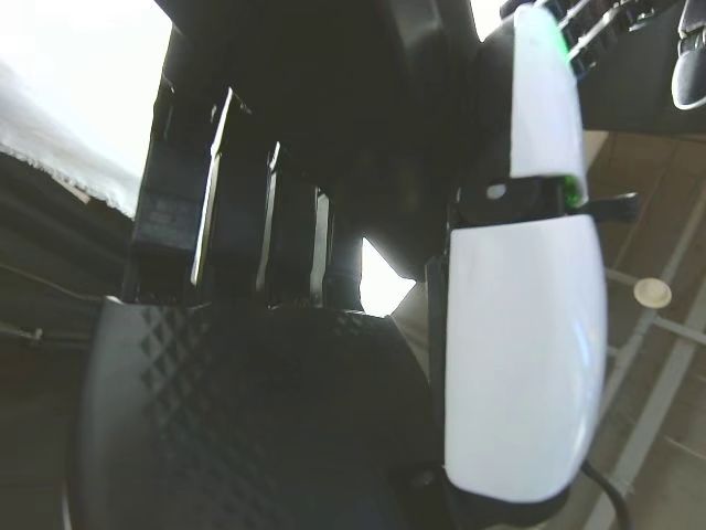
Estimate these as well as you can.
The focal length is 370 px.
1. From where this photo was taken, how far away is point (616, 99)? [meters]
It's roughly 0.984 m from the lens.
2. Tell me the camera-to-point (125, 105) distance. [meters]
Maybe 0.334 m.
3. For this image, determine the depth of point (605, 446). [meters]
Estimated at 2.014 m.
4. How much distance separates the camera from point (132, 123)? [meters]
Depth: 0.350 m.
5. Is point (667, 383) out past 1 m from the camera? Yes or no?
yes
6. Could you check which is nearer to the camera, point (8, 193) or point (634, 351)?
Point (8, 193) sits closer.
